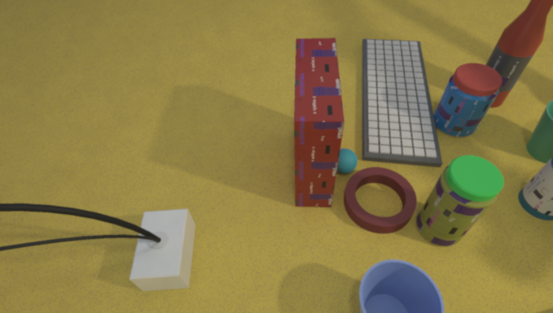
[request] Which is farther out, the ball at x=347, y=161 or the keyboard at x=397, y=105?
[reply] The keyboard
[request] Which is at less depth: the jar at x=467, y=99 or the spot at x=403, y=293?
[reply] The spot at x=403, y=293
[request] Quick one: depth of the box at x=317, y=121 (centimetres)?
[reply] About 38.5 cm
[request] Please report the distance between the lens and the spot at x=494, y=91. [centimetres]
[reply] About 53.2 cm
